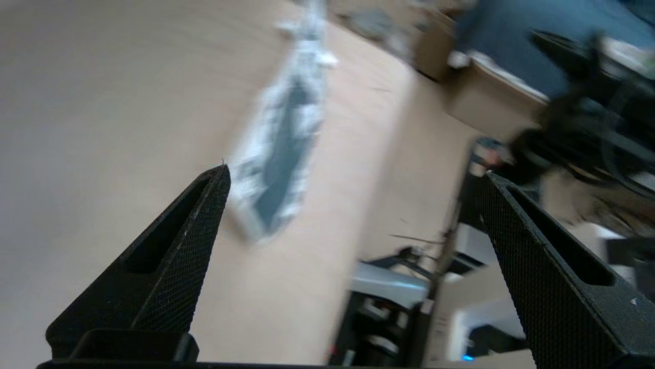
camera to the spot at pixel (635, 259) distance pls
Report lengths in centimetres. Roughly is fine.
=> 22 cm
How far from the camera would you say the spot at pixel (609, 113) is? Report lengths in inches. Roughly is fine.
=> 17 in
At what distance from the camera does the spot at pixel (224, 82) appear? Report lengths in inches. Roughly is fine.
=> 12 in
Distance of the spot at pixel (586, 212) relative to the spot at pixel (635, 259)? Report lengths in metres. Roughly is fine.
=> 1.64 m
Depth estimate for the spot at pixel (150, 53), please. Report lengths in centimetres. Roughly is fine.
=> 30 cm
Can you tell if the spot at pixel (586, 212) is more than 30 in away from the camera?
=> yep
